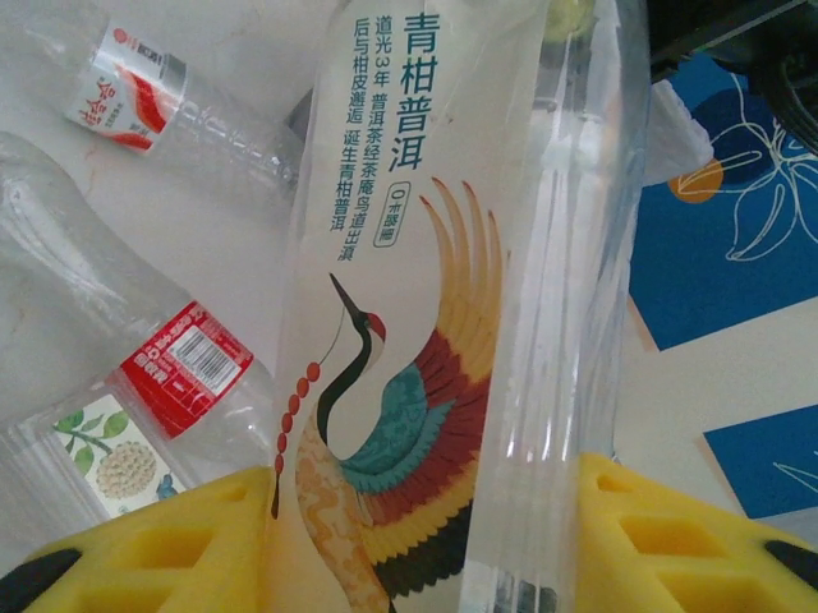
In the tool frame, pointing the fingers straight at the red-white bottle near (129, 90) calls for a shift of 17.0cm to the left and 6.0cm up.
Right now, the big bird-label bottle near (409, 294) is 4.1cm from the gripper tips.
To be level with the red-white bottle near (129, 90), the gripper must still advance 25.2cm.
